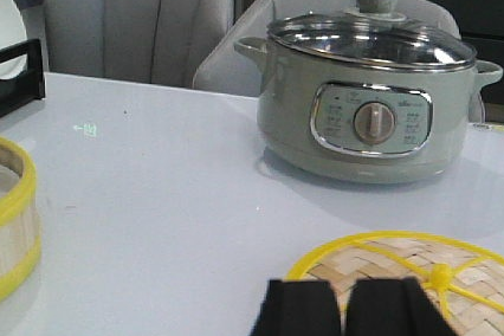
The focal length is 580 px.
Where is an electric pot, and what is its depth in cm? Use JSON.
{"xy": [368, 95], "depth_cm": 56.2}
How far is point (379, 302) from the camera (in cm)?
11.2
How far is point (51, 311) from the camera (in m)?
0.40
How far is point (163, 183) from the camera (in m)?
0.59
